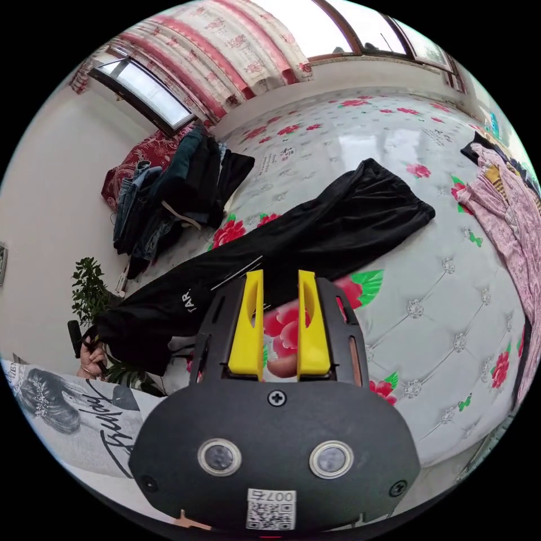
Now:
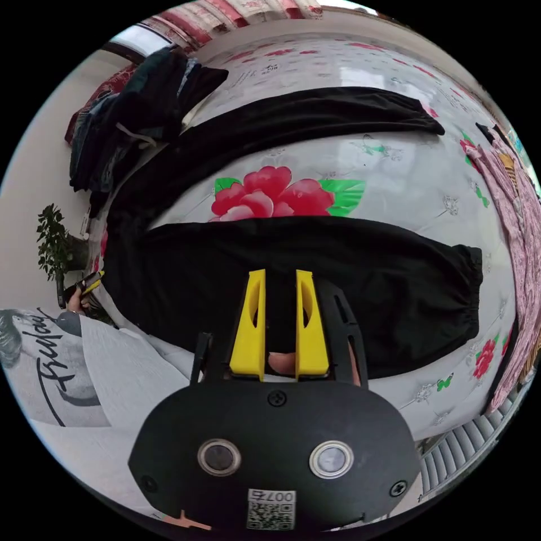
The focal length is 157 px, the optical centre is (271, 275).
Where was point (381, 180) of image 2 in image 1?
[393, 266]
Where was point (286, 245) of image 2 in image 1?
hidden
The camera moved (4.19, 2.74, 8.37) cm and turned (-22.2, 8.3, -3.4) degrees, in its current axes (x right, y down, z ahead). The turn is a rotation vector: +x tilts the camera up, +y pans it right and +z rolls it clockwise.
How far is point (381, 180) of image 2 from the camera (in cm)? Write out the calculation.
In image 1: (393, 266)
Lens distortion: too large to triangulate
Depth ~ 15.4 cm
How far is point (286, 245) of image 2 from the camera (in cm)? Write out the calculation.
In image 1: hidden, so can't triangulate
Depth ~ 18.8 cm
